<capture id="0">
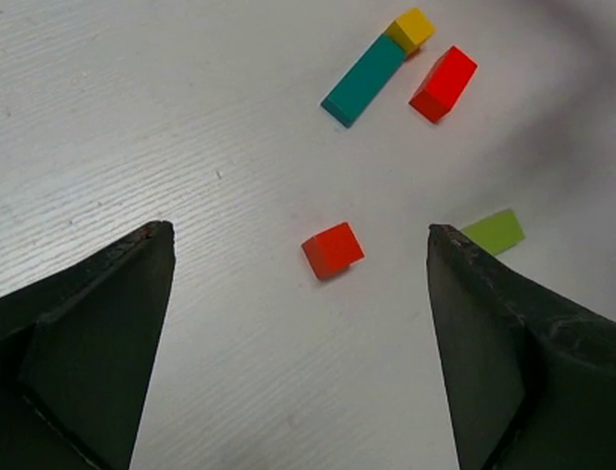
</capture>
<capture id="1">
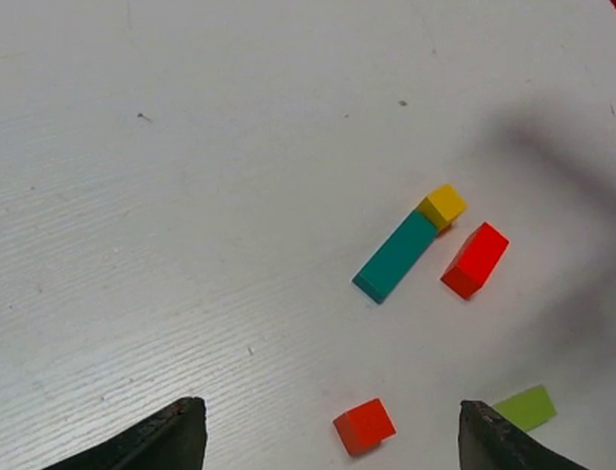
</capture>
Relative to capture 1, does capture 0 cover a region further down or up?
down
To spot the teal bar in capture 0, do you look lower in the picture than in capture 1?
no
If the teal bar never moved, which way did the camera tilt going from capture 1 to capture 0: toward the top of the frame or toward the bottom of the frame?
toward the bottom of the frame
